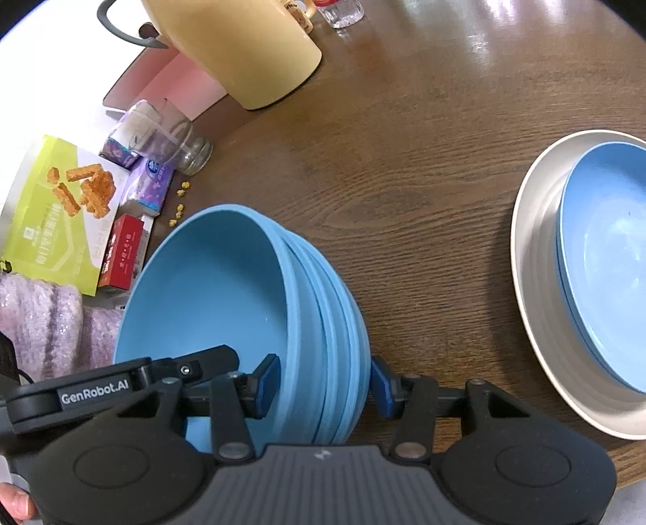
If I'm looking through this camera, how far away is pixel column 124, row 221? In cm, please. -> 35 cm.
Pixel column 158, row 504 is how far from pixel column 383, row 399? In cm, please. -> 8 cm.
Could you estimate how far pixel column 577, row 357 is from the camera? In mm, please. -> 124 mm.
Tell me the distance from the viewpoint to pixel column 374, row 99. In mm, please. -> 265 mm.
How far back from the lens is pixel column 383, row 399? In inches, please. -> 4 in.
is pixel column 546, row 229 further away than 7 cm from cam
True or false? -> True.
